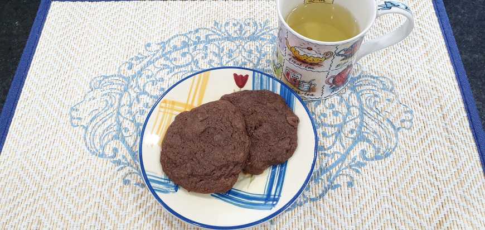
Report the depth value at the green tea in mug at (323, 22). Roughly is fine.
I'd say 42 centimeters.
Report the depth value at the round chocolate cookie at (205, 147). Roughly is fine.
I'd say 37 centimeters.
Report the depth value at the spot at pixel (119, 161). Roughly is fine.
I'd say 42 centimeters.
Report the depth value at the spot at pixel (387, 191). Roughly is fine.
I'd say 41 centimeters.
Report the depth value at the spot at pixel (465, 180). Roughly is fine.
I'd say 41 centimeters.
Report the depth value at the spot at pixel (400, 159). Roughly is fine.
I'd say 42 centimeters.
